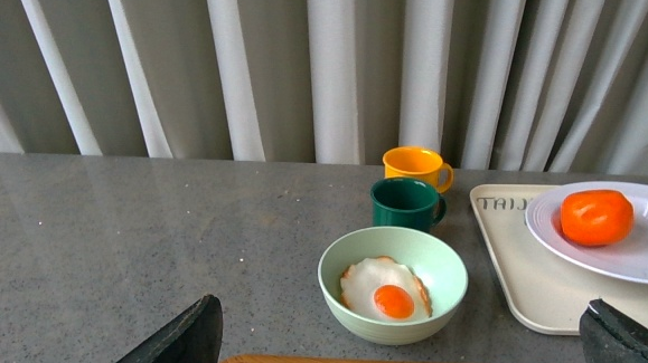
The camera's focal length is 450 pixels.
Q1. Would a 6.7 cm slot accommodate the pale green bowl widthwise?
Options: Yes | No
A1. No

